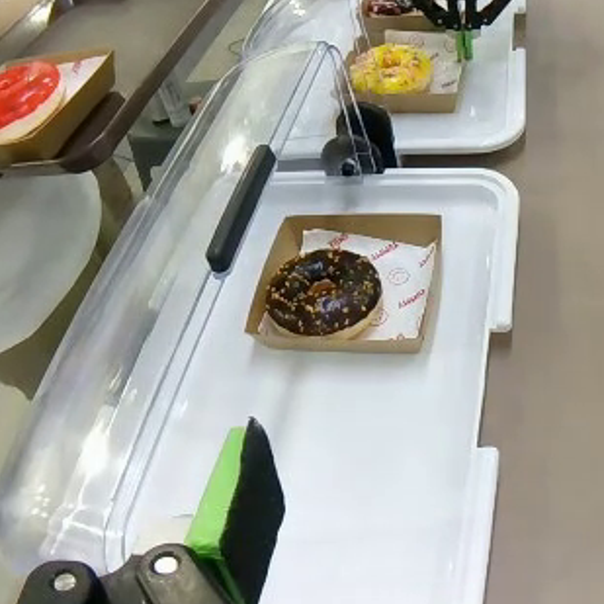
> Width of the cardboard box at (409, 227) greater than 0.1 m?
Yes.
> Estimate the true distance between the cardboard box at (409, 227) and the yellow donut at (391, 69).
About 0.236 m.
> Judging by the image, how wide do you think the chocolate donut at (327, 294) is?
About 0.092 m.
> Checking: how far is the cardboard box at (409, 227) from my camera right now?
About 0.603 m.
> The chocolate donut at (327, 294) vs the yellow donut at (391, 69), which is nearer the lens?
The chocolate donut.
